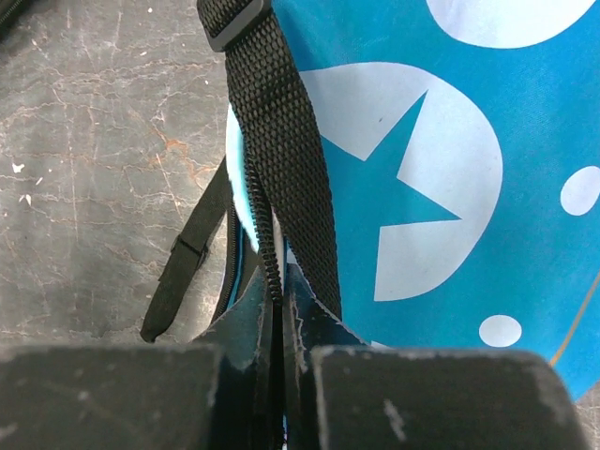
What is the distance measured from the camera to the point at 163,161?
0.866 ft

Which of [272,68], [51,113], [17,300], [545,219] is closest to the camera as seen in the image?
[272,68]

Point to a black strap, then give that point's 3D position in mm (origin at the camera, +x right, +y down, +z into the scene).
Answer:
(281, 123), at (-5, -28, 110)

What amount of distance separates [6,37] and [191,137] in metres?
0.169

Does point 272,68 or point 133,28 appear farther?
point 133,28

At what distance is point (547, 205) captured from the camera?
0.199 m

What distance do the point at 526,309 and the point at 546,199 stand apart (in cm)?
5.8

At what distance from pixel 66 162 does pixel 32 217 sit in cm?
5.2

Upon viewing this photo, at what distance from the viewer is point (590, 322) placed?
213mm

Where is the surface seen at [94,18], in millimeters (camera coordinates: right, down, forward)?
(-140, -140, 268)

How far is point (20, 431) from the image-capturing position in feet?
0.097

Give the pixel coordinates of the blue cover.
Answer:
[452,141]

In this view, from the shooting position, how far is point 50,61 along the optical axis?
0.917 ft

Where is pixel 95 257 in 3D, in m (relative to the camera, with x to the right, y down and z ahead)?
(-0.147, 0.023, 0.284)

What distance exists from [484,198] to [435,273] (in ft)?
0.141

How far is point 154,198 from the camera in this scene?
26.8 cm

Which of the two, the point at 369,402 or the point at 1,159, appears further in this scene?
the point at 1,159

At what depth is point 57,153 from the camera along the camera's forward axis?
0.934ft

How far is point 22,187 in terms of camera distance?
0.968ft
